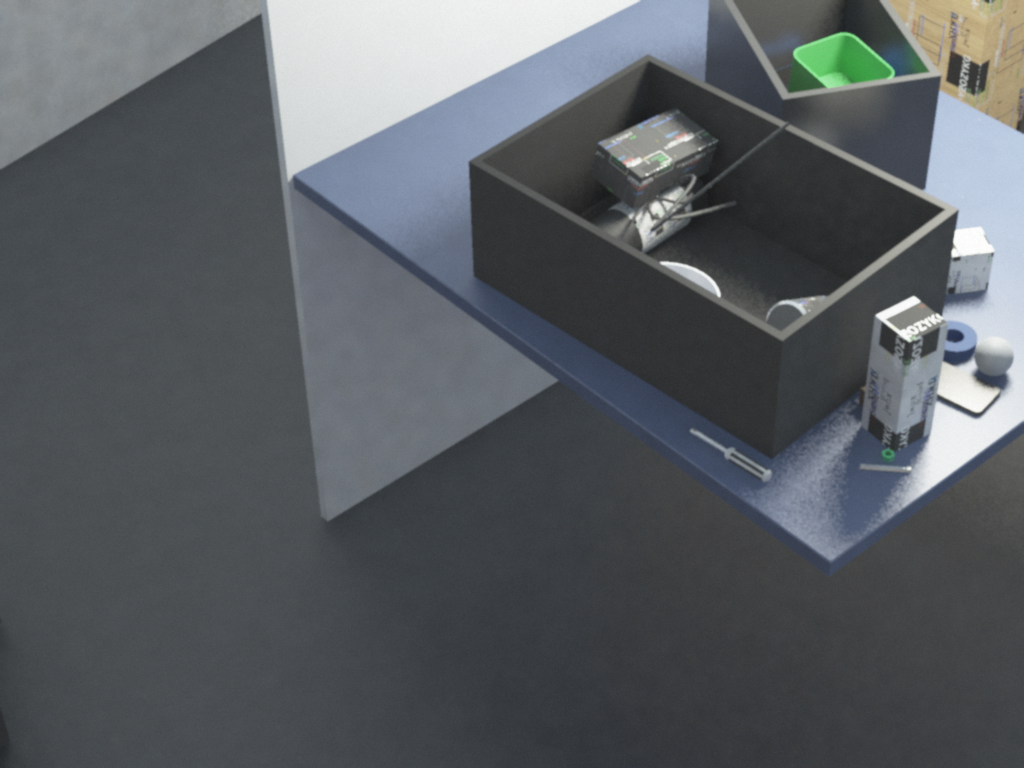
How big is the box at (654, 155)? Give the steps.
Real size ≈ 19.0 cm
Endpoints: (601, 182), (705, 131)
Size in the image = sqrt((705 - 601)^2 + (182 - 131)^2) = 116 px
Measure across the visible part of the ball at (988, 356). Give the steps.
Real size ≈ 5.5 cm
Endpoints: (974, 356), (1013, 356)
Size in the image = 1013 - 974 = 39 px
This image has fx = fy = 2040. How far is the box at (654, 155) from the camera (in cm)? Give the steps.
Distance from the camera = focal length * real size / size in the image = 2040 * 19.0 / 116 = 334.1 cm
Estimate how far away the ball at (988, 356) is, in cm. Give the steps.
Distance from the camera = focal length * real size / size in the image = 2040 * 5.5 / 39 = 287.7 cm
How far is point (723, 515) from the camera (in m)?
3.931
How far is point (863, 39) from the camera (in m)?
3.461
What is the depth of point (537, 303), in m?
3.099
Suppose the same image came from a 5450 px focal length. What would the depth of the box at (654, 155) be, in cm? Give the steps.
Distance from the camera = focal length * real size / size in the image = 5450 * 19.0 / 116 = 892.7 cm
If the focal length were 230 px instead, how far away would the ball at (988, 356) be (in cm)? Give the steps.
Distance from the camera = focal length * real size / size in the image = 230 * 5.5 / 39 = 32.4 cm
